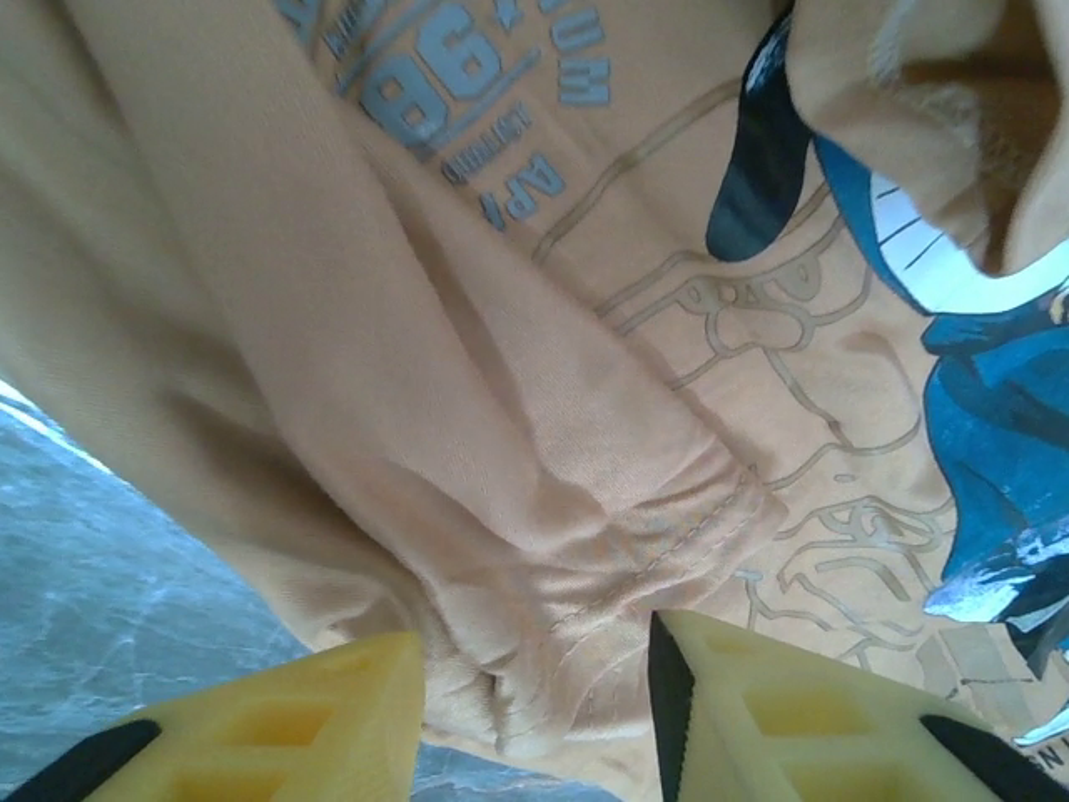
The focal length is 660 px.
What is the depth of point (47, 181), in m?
0.08
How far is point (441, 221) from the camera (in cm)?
9.7
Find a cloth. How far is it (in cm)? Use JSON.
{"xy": [361, 279], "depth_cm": 8.9}
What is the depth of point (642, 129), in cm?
10.0
